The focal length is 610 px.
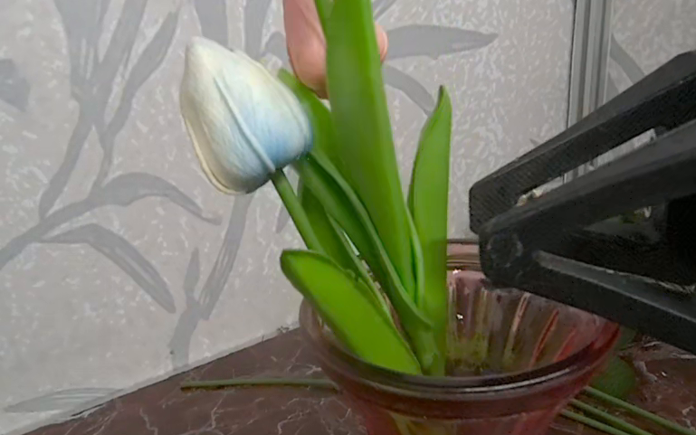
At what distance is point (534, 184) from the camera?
0.192 metres

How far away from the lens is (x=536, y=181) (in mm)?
192

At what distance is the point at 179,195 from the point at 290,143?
0.436m

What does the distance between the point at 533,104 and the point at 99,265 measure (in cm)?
59.6

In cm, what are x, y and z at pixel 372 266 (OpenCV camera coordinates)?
(0.8, 1.6, 19.6)

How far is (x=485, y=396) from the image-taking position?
0.152m

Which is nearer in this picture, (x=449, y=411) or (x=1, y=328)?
(x=449, y=411)

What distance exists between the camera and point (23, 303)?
0.525 metres

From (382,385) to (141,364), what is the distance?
0.497m

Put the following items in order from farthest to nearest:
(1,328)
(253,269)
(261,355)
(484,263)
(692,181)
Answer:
(253,269) > (261,355) > (1,328) > (484,263) > (692,181)

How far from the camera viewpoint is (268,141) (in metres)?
0.178

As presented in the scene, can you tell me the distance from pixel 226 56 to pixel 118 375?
487 millimetres

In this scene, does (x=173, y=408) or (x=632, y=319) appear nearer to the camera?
(x=632, y=319)

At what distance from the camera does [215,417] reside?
506 millimetres

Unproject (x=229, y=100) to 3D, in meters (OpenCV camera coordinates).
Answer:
(-0.034, -0.030, 0.176)

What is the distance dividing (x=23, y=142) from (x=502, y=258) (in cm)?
46.3

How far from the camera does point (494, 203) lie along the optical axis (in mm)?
194

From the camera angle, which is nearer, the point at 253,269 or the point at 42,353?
the point at 42,353

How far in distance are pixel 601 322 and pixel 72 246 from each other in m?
0.488

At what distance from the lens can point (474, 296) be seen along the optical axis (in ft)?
0.765

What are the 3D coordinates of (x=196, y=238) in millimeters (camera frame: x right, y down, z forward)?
(-153, 22, 610)

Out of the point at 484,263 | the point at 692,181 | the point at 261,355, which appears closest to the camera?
the point at 692,181

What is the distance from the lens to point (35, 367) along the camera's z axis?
53.9cm
